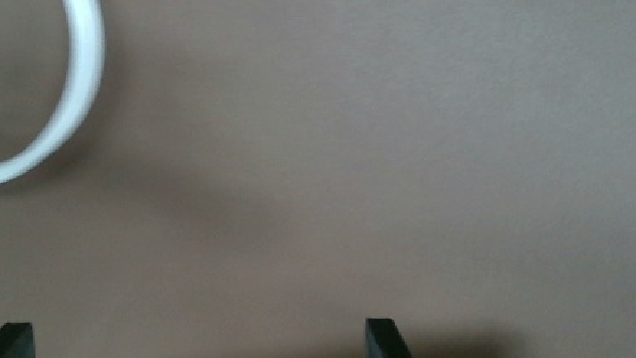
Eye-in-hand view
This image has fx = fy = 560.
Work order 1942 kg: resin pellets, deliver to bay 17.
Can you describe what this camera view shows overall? The view is mostly a plain, brownish-grey surface with soft shadows on it. A smooth white curved edge comes in at the upper left, but too little of it shows to say what it belongs to. Two dark tips, probably the gripper's fingers, poke in along the bottom edge.
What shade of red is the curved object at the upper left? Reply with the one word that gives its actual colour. White
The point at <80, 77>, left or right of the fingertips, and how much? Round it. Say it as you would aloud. left by three inches
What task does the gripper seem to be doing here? Unclear, possibly approaching a white object
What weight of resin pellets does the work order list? The work order lists 1942 kg of resin pellets.
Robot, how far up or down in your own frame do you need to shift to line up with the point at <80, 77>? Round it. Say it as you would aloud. up by three inches
